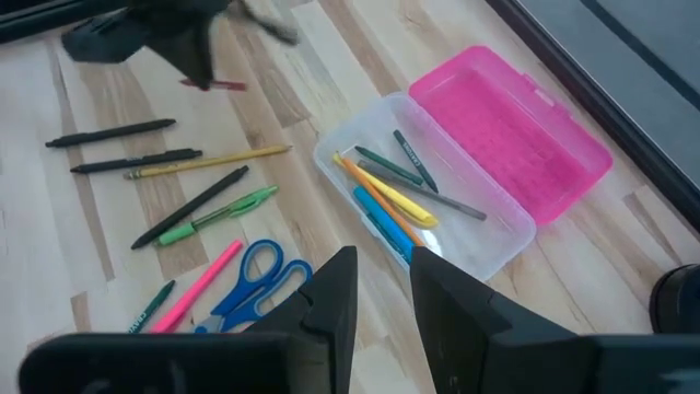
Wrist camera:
Prompt: If you covered the half of the photo that does show the dark green pen at 164,293, which half would stay visible, right or left?
Response: right

Prompt: Seen from the wrist camera, if a straight sideways move brings the gripper against the dark green pen at 164,293, which side of the dark green pen at 164,293, left or right, stays untouched?
Response: left

